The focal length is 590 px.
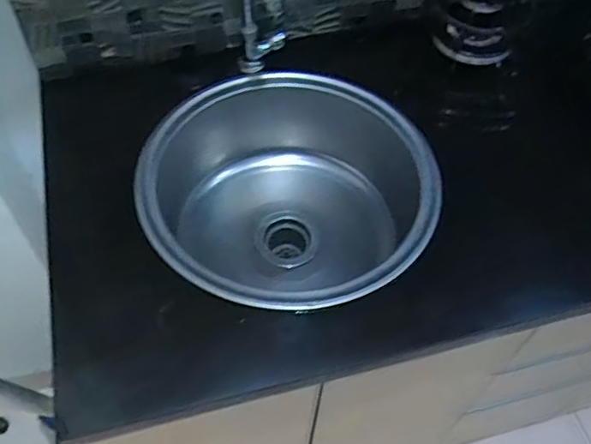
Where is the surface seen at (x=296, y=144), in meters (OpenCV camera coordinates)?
(0.002, -0.132, 1.014)

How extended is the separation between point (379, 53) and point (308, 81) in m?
0.211

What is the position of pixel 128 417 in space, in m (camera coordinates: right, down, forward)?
(-0.190, 0.222, 0.678)

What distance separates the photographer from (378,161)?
0.960m

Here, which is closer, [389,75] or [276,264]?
[276,264]

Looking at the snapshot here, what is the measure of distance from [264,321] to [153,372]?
0.463 feet

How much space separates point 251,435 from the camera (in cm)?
133.2

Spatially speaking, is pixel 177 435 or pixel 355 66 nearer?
pixel 355 66

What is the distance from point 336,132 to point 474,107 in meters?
0.236

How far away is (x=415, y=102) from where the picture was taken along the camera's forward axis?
111.3 cm

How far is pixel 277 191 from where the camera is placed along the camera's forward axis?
100.0 centimetres

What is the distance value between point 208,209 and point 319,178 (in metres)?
0.200

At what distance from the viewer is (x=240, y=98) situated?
94.9cm

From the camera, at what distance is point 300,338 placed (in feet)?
2.365

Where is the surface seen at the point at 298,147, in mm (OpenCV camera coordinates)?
(5, -127, 1016)

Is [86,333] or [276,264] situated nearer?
[86,333]

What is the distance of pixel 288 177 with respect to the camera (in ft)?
3.301

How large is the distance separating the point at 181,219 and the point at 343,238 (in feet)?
0.914

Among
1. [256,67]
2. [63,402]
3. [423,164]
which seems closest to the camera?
[63,402]

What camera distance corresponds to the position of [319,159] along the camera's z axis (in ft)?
3.333

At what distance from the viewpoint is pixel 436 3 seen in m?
1.023

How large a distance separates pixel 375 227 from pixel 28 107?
23.63 inches

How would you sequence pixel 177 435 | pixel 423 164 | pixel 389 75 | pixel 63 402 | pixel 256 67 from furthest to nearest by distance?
pixel 177 435, pixel 389 75, pixel 256 67, pixel 423 164, pixel 63 402
